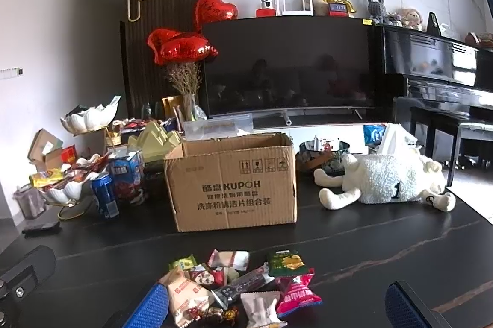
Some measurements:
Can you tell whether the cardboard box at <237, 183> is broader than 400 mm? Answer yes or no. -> no
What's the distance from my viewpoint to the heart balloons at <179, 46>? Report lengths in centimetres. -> The heart balloons at <179, 46> is at a depth of 133.9 cm.
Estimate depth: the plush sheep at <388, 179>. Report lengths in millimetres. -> The distance between the lens and the plush sheep at <388, 179> is 525 mm.
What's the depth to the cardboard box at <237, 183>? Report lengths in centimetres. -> Measured from the camera, the cardboard box at <237, 183> is 45.7 cm away.
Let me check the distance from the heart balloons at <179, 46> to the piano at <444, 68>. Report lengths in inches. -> Between the heart balloons at <179, 46> and the piano at <444, 68>, the distance is 76.2 in.
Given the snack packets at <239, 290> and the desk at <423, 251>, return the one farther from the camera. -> Of the snack packets at <239, 290> and the desk at <423, 251>, the one sitting further away is the desk.
